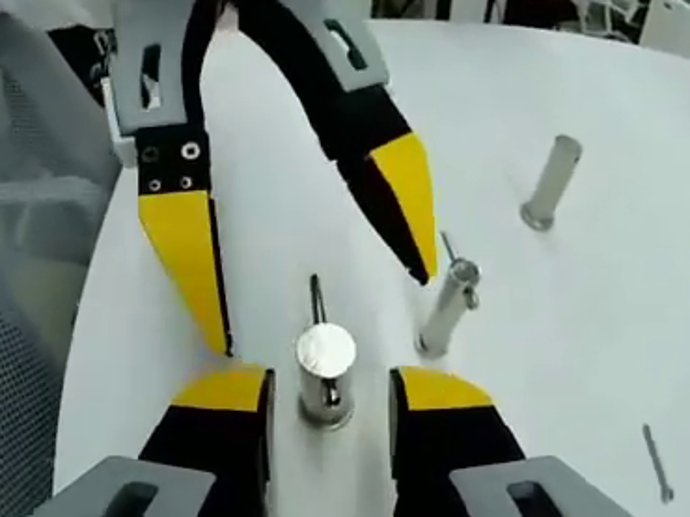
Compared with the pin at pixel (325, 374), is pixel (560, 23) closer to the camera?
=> No
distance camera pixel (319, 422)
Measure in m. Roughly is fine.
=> About 0.17 m
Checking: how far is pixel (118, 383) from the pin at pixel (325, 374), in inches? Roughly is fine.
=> About 5 in
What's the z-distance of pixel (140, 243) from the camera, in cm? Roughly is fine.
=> About 23 cm
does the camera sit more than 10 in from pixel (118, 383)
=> No
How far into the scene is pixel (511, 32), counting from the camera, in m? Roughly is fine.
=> About 0.50 m
